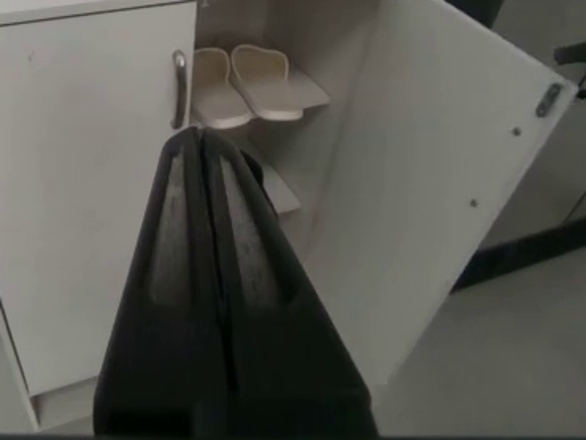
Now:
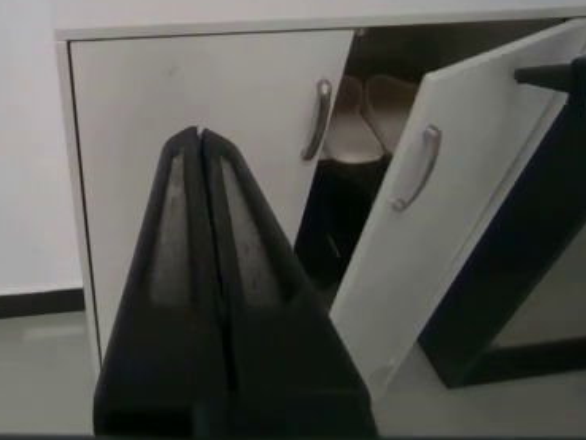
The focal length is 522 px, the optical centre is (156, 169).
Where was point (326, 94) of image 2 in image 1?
[182, 64]
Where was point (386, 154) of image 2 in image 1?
[256, 117]
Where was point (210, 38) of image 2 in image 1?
[62, 22]
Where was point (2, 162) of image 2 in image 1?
out of view
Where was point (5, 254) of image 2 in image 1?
out of view
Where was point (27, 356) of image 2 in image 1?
out of view
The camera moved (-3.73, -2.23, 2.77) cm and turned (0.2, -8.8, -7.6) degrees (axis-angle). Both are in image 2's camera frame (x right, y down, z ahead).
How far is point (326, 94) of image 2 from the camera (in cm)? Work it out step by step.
Same point in image 1: (182, 64)
Lens distortion: small
With the camera's turn undone = (182, 64) rotated by (-0.2, 8.8, 7.6) degrees = (277, 73)
Parallax in x = 277 - 326 = -49 px
Pixels from centre = 277 - 156 = 121 px
Depth = (focal length * move right - pixels from centre * move ahead) / parallax = (522 * (-3.73) - 121 * 2.77) / (-49) = (-1947.06 - 335.17) / (-49) = -2282.23 / (-49) = 46.6 cm
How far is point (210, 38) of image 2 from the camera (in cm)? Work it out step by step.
Same point in image 1: (62, 22)
Lens distortion: small
With the camera's turn undone = (62, 22) rotated by (-0.2, 8.8, 7.6) degrees = (163, 20)
Parallax in x = 163 - 210 = -47 px
Pixels from centre = 163 - 156 = 7 px
Depth = (focal length * move right - pixels from centre * move ahead) / parallax = (522 * (-3.73) - 7 * 2.77) / (-47) = (-1947.06 - 19.39) / (-47) = -1966.45 / (-47) = 41.8 cm
